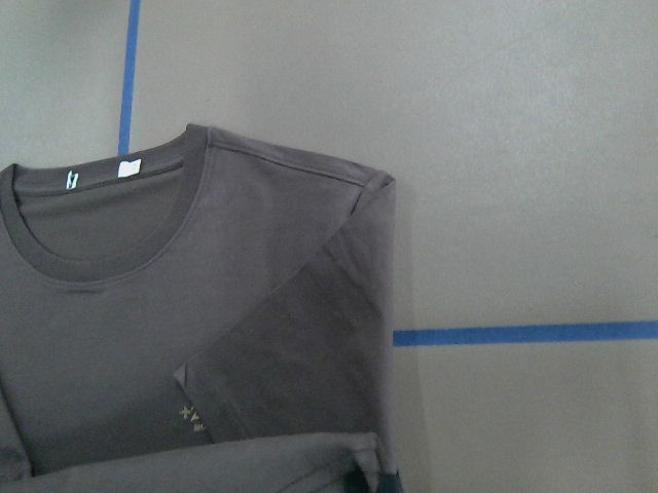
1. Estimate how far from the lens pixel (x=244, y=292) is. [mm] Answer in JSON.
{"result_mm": 329}
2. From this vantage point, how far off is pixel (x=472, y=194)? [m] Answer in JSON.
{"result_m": 0.307}
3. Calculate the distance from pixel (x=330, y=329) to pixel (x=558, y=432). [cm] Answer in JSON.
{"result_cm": 14.3}
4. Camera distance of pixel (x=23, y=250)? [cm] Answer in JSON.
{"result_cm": 38.6}
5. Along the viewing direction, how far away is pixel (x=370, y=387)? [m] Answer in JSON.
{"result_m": 0.287}
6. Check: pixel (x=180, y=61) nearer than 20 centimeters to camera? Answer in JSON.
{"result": false}
